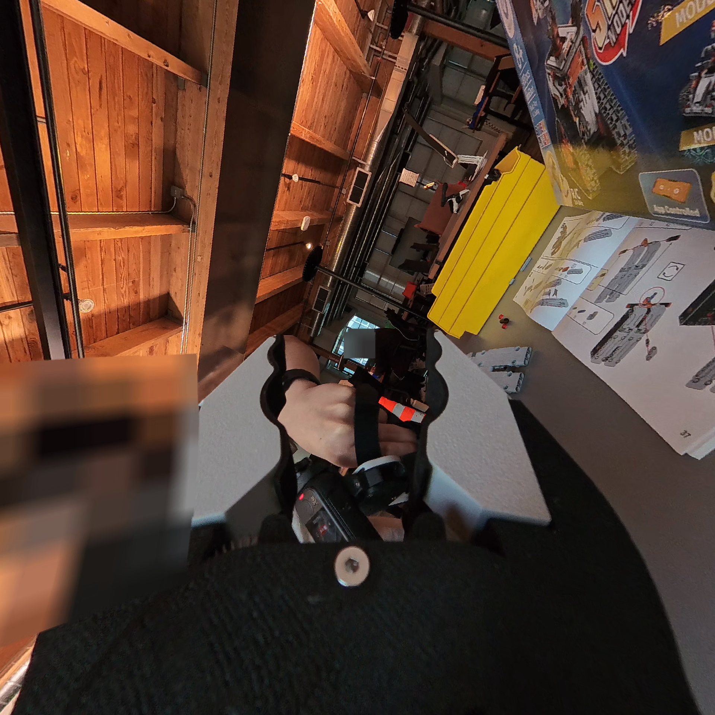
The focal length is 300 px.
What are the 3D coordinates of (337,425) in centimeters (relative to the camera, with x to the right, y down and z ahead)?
(-1.7, 6.0, 26.4)

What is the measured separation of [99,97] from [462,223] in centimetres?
275.1

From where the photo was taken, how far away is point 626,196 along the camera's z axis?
7.87 inches

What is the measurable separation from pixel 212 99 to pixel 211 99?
1.0 cm

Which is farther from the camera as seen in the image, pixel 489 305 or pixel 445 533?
pixel 489 305

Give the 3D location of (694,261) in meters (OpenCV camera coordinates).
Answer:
(0.204, -0.058, 0.182)

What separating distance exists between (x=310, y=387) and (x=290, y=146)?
18.175 feet

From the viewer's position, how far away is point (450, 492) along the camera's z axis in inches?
2.64

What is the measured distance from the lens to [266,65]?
2428 mm

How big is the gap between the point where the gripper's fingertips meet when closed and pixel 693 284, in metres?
0.203

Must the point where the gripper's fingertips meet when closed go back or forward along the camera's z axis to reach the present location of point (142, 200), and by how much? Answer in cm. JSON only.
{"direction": "forward", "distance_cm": 267.2}

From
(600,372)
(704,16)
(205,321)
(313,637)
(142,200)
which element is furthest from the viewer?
(205,321)

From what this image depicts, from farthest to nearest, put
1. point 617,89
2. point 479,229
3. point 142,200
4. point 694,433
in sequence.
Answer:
1. point 142,200
2. point 479,229
3. point 617,89
4. point 694,433

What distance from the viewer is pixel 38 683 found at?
0.042 m

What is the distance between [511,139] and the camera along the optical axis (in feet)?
16.232

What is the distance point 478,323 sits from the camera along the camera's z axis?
0.551 m

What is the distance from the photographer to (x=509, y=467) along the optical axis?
0.233 feet

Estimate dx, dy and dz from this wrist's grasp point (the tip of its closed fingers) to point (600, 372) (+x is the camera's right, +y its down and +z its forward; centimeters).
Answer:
(17.5, 2.4, 6.1)

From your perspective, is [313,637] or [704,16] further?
[704,16]

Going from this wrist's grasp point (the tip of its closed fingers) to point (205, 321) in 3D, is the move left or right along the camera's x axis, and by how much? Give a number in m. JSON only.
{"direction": "left", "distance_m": 1.891}

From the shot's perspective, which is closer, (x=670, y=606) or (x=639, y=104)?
(x=670, y=606)

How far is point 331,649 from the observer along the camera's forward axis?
0.042 m

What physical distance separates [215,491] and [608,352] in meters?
0.260

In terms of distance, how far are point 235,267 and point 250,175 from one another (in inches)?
36.37

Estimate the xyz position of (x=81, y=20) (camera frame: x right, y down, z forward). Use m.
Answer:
(-1.563, -1.909, 1.700)

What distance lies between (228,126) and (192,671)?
141.15 inches

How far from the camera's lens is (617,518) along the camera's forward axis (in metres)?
0.061
